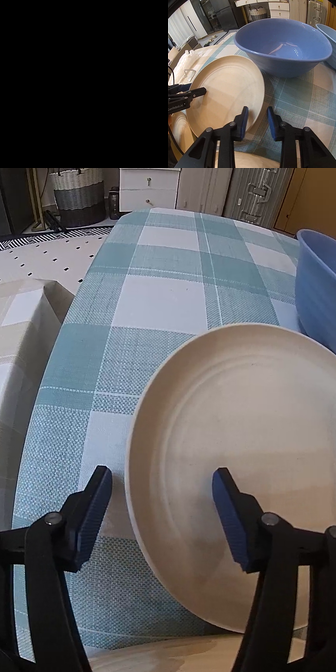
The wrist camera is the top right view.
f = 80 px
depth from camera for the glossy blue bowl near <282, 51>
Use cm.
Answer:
17.8 centimeters
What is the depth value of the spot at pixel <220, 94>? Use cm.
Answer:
15.6 centimeters
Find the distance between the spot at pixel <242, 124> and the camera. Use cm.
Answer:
7.4 centimeters
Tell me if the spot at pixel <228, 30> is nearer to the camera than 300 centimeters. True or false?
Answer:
True
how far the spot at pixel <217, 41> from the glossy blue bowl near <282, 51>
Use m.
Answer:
1.910 meters
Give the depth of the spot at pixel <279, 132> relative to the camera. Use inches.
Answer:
2.5 inches
